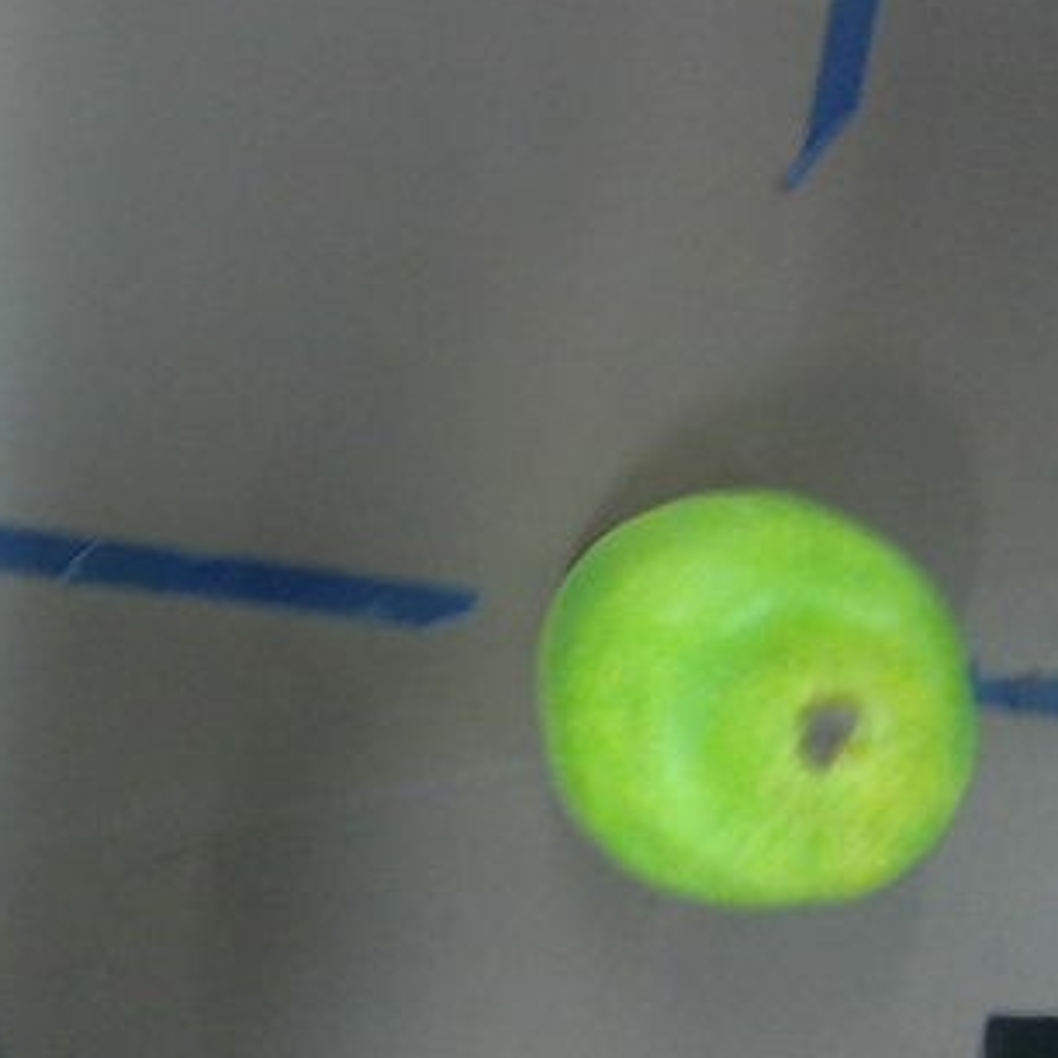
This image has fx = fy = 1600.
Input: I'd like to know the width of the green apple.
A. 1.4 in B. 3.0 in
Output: B
